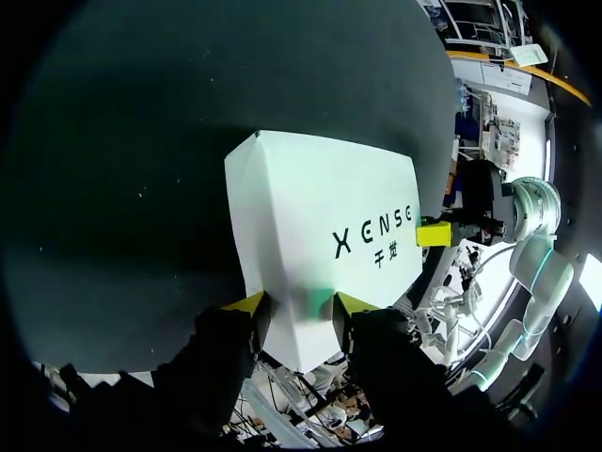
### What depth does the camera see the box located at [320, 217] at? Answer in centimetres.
10.2 centimetres.

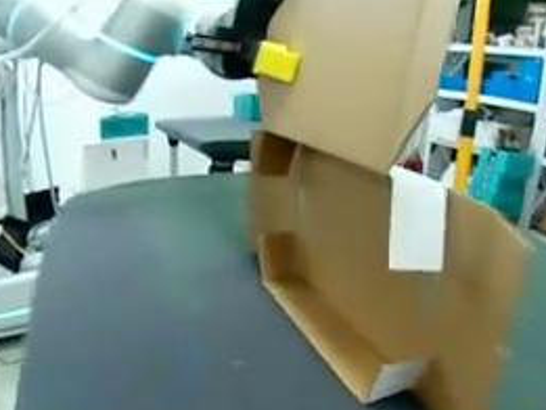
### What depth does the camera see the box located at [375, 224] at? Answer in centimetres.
29.4 centimetres.

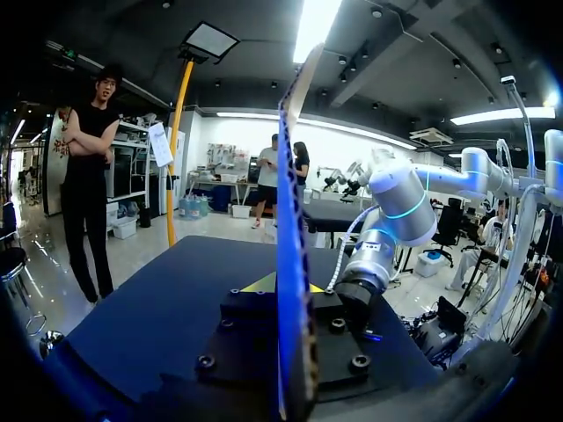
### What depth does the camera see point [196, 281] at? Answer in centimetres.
41.8 centimetres.

